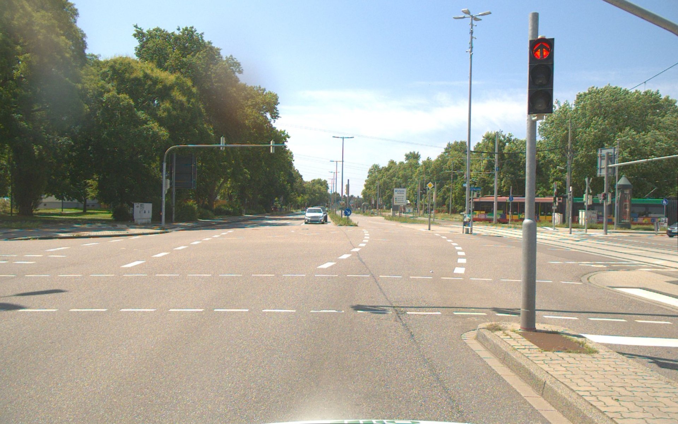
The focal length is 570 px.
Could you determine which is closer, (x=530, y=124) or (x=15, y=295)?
(x=530, y=124)

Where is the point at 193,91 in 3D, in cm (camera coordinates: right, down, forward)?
(-1148, -847, 4329)

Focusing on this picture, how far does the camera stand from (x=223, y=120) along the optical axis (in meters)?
48.6

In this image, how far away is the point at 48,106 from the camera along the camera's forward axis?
43.0 meters

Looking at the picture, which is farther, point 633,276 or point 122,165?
point 122,165

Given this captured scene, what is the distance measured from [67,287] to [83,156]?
32.5m

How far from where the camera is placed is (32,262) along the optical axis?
1506cm

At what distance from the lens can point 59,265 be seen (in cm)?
1443

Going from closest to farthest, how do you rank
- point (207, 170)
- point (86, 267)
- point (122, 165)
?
point (86, 267) < point (122, 165) < point (207, 170)

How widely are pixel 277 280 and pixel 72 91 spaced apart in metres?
29.1

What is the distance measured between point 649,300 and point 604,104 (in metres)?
75.1

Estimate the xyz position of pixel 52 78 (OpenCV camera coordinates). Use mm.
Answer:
(-17810, -7575, 34814)

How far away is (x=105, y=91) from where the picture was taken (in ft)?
126

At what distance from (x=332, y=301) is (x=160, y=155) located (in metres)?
33.8

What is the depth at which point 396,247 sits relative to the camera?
22.2 m

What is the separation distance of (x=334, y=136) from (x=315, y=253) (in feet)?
143

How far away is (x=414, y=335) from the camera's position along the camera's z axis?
6.77m

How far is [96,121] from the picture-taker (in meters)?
46.5

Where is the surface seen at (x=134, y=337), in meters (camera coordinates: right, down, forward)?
(-2.43, 1.42, 6.62)

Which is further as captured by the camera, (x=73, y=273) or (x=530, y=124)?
(x=73, y=273)

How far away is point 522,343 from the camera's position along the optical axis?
594cm

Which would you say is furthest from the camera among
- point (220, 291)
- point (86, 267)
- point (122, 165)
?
point (122, 165)

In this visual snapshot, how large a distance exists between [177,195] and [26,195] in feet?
50.1
